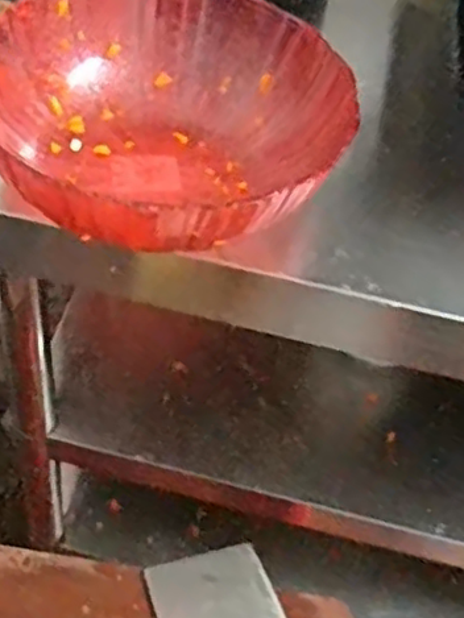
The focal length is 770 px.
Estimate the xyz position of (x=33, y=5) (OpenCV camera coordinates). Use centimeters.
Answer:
(-13.3, -19.9, 51.8)

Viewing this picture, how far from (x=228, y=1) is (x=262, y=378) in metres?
0.43

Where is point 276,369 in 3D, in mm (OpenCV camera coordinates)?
(47, 70, 865)

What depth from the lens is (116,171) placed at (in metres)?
0.52

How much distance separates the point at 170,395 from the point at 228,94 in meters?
0.38

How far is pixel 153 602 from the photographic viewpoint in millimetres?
613

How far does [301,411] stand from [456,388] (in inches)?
6.49

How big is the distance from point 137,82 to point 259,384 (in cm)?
39.3

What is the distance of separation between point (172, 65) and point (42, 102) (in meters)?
0.10

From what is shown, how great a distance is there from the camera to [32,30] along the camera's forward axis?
1.714 feet

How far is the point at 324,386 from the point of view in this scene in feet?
2.83

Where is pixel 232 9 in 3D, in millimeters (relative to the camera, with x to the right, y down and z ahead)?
(-2, -204, 555)

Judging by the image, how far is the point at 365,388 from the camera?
858 millimetres

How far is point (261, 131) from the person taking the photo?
0.56 metres

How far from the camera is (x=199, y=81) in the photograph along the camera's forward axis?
58.5 cm

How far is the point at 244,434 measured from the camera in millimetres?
856

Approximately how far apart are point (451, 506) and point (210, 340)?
12.46 inches

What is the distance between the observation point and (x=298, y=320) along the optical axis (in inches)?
33.85
